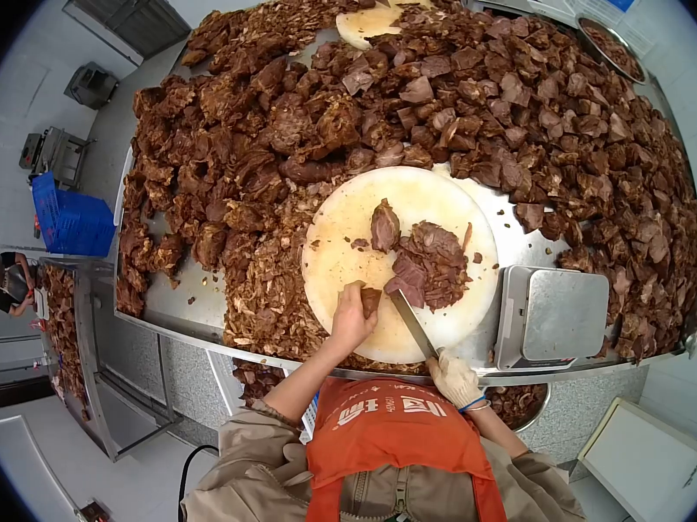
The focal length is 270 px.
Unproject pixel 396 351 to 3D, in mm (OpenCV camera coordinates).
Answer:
(104, 198, 557)

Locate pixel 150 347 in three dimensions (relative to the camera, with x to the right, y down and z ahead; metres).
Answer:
(-1.628, 0.694, 1.668)

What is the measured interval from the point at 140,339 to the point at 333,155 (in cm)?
217.7

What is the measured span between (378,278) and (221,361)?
1.03 m

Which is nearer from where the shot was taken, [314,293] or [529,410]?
[314,293]

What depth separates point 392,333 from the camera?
1.834 ft

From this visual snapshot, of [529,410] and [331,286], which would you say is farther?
[529,410]

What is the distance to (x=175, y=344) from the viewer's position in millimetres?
1643

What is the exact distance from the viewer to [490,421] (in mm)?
358

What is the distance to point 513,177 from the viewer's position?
0.50m

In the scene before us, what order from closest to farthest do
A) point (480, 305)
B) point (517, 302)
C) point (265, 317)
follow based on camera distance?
point (517, 302) < point (480, 305) < point (265, 317)

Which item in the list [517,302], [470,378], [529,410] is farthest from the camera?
[529,410]

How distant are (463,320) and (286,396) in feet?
1.27

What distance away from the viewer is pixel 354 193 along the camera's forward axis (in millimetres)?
595

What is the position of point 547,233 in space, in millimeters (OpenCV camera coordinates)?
(483, -70, 523)

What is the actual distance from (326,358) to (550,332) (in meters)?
0.41

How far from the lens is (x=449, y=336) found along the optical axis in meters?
0.54

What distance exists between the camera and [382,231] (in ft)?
1.74

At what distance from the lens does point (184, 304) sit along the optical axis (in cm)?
69.1

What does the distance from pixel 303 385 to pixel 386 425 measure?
183mm

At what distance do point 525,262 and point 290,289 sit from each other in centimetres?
56.1

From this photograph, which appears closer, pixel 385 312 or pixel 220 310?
pixel 385 312

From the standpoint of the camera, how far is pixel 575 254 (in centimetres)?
47.7
